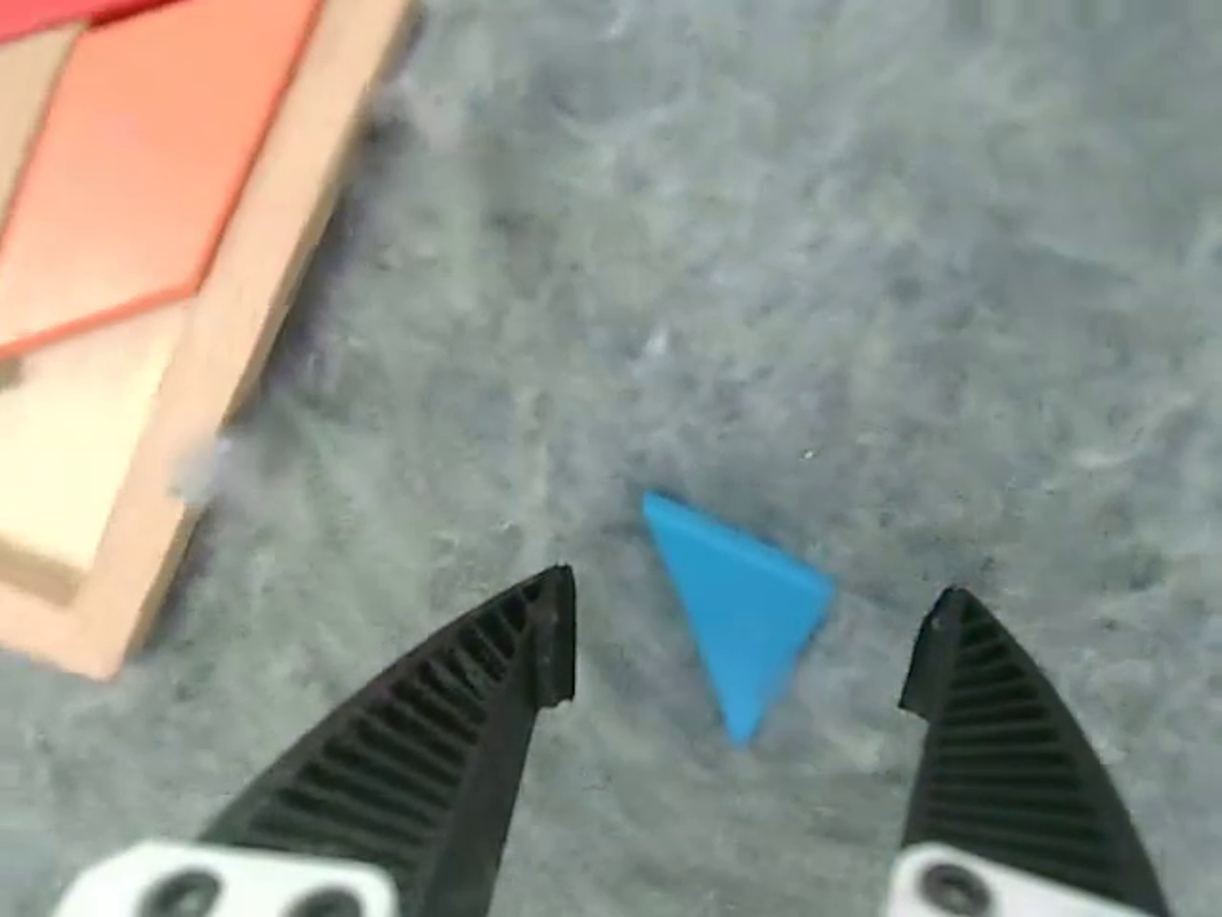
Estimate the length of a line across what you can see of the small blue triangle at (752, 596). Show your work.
Real size ≈ 2.2 cm
Endpoints: (690, 620), (817, 572)
Size in the image = √((817 − 690)² + (620 − 572)²) = 136 px
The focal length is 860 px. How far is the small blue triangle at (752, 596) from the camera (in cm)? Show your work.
Depth = focal length × real size ÷ size in the image = 860 × 2.2 ÷ 136 = 13.9 cm
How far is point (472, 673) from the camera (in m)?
0.105
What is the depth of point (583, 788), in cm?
15.4
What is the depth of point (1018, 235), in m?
0.141
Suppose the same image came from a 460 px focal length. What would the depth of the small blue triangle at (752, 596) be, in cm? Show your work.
Depth = focal length × real size ÷ size in the image = 460 × 2.2 ÷ 136 = 7.4 cm
